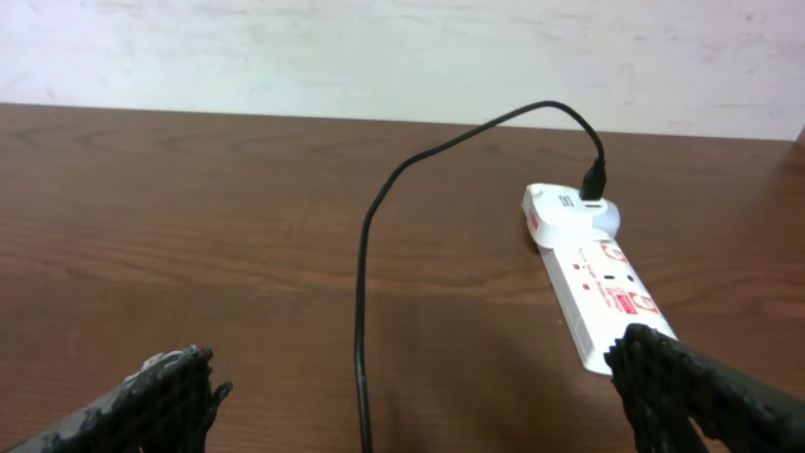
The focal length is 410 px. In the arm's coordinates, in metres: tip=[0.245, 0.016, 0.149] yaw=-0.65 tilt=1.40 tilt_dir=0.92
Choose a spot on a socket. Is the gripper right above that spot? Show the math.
Socket: at (598, 283)
Going straight down, the gripper lands: below the picture
Offset right in the picture ≈ 0.147 m
Offset up in the picture ≈ 0.161 m
Picture right, in the arm's axes = (cos(yaw), sin(yaw)) = (cos(-0.65), sin(-0.65)) = (0.796, -0.605)
Picture up, in the arm's axes = (-sin(yaw), cos(yaw)) = (0.605, 0.796)
Move = offset right · picture right + offset up · picture up = 0.147 · (0.796, -0.605) + 0.161 · (0.605, 0.796) = (0.214, 0.039) m
Target = tip + move = (0.245, 0.016) + (0.214, 0.039) = (0.459, 0.055) m
Length of the move = √(0.214² + 0.039²) = 0.218 m
Lined up (within 0.02 m)? 0.218 ≥ 0.02, so no
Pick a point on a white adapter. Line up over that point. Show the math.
White adapter: at (567, 206)
Going straight down, the gripper lands: below the picture
Offset right in the picture ≈ 0.140 m
Offset up in the picture ≈ 0.227 m
Picture right, in the arm's axes = (cos(yaw), sin(yaw)) = (cos(-0.65), sin(-0.65)) = (0.796, -0.605)
Picture up, in the arm's axes = (-sin(yaw), cos(yaw)) = (0.605, 0.796)
Move = offset right · picture right + offset up · picture up = 0.140 · (0.796, -0.605) + 0.227 · (0.605, 0.796) = (0.249, 0.096) m
Target = tip + move = (0.245, 0.016) + (0.249, 0.096) = (0.494, 0.112) m
Length of the move = √(0.249² + 0.096²) = 0.267 m
Already lined up (within 0.02 m)? 0.267 ≥ 0.02, so no
